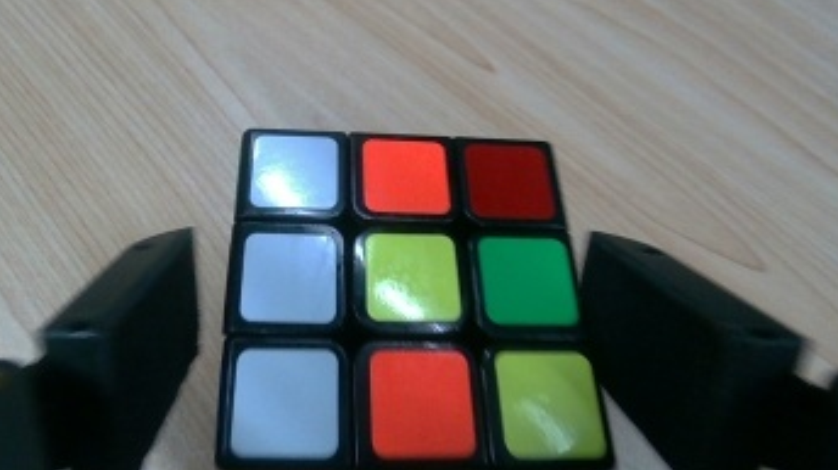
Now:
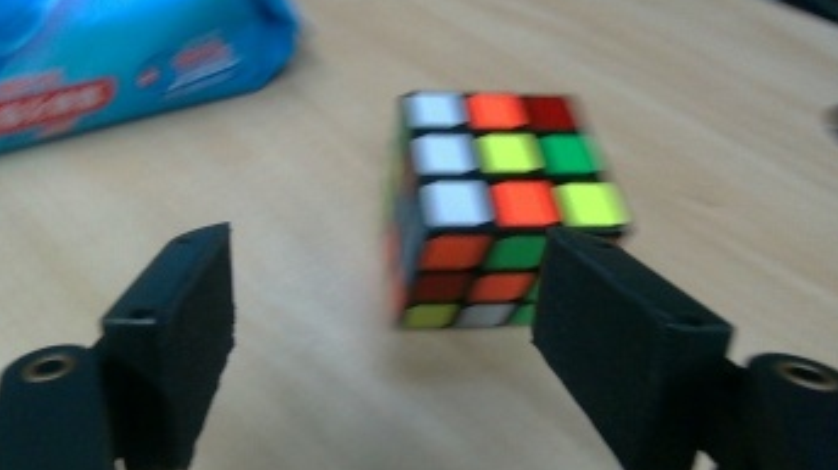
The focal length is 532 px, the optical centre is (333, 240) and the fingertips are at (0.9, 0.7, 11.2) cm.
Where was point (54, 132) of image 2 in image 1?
out of view
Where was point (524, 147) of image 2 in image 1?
[434, 270]
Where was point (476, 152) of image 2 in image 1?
[347, 270]
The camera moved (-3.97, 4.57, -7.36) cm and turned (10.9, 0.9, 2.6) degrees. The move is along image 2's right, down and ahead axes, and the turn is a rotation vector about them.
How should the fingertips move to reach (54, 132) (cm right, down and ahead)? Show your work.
In image 1: out of view, so can't triangulate
Depth ≈ 21.8 cm
Right of the camera = (x − centre x) × depth / focal length = (54 − 333) × 21.8 / 532 = -11.4 cm
Down from the camera = (y − centre y) × depth / focal length = (132 − 240) × 21.8 / 532 = -4.4 cm
Offset = (right, down, depth) − fingertips = (-11.4, -4.4, 21.8) − (0.9, 0.7, 11.2) = (-12.3, -5.1, 10.6) cm
Between the fingers? no
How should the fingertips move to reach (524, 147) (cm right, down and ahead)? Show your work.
In image 1: (434, 270)
Lens distortion: small
With the camera's turn undone = (434, 270) rotated by (-10.9, -0.9, -2.6) degrees = (432, 369)
Disparity in y = 369 − 147 = 222 px
Pixels from centre = 369 − 240 = 129 px
Depth = (focal length × move down − pixels from centre × move ahead) / disparity = (532 × 4.57 − 129 × (-7.36)) / 222 = (2431.24 − (-949.44)) / 222 = 3380.68 / 222 = 15.2 cm
Right of the camera = (x − centre x) × depth / focal length = (524 − 333) × 15.2 / 532 = 5.5 cm
Down from the camera = (y − centre y) × depth / focal length = (147 − 240) × 15.2 / 532 = -2.7 cm
Offset = (right, down, depth) − fingertips = (5.5, -2.7, 15.2) − (0.9, 0.7, 11.2) = (4.6, -3.4, 4.0) cm
Between the fingers? no
